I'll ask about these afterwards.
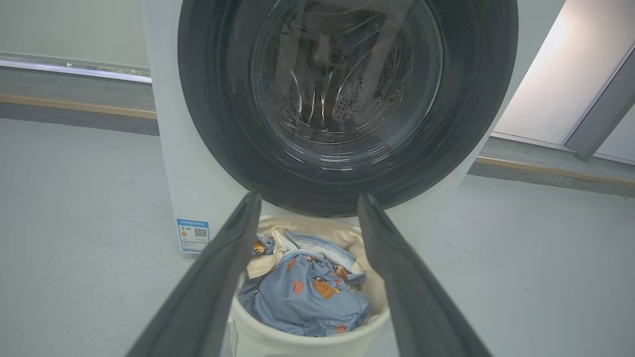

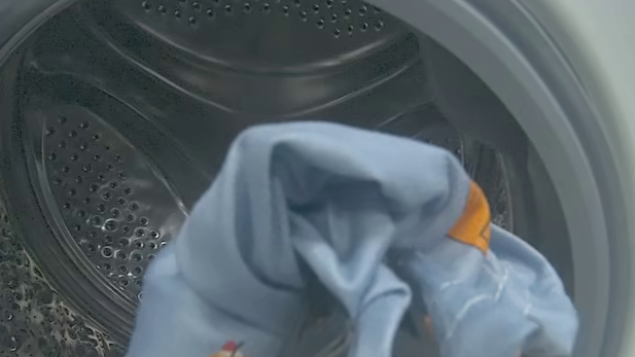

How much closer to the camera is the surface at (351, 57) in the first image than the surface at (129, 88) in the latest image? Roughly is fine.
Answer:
10 centimetres
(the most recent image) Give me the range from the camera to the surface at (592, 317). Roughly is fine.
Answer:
20 centimetres
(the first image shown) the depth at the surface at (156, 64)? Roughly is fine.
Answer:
36 centimetres
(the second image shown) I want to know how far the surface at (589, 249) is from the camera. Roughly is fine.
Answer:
19 centimetres
